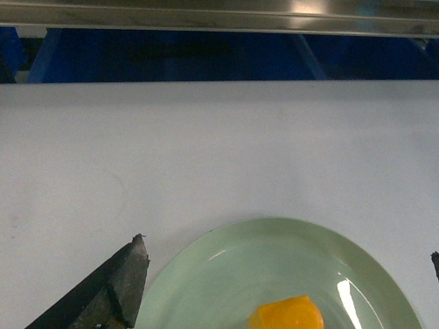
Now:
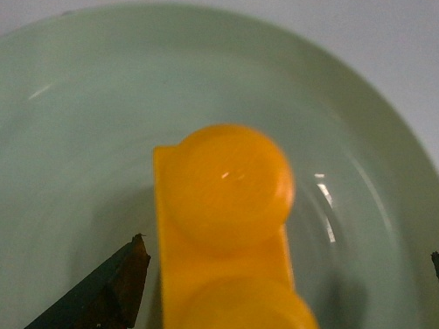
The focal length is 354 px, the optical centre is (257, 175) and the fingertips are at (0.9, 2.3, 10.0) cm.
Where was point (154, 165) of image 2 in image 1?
[260, 315]
